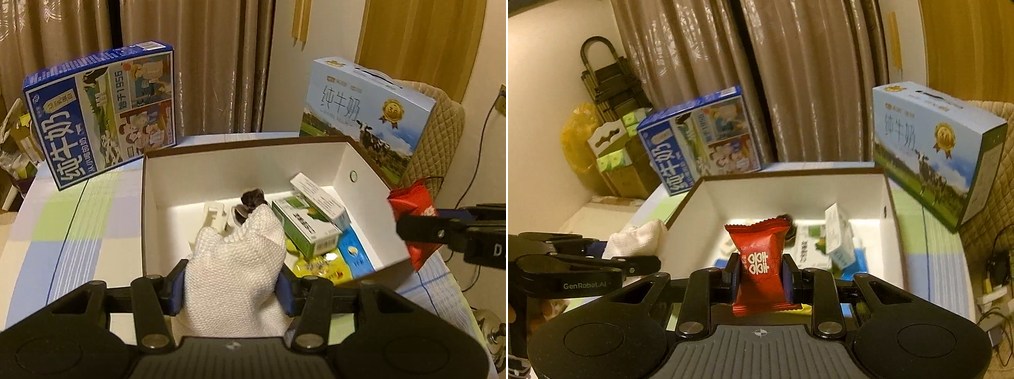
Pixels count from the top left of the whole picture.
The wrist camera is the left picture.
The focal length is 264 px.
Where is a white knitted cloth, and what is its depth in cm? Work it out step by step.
Location: (236, 260)
Endpoints: (185, 275), (280, 269)
Size in pixels = sqrt((280 - 185)^2 + (275 - 269)^2) = 95 px
Physical size: about 4.6 cm
Depth = focal length * physical size / size in pixels = 264 * 4.6 / 95 = 12.8 cm
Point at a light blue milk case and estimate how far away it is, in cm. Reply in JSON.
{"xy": [366, 120], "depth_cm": 47.3}
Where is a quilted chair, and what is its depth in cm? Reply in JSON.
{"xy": [440, 137], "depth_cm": 63.9}
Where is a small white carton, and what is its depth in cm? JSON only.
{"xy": [321, 197], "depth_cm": 39.0}
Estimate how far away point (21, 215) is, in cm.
39.1
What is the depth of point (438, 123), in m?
0.612
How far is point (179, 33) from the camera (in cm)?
110.0
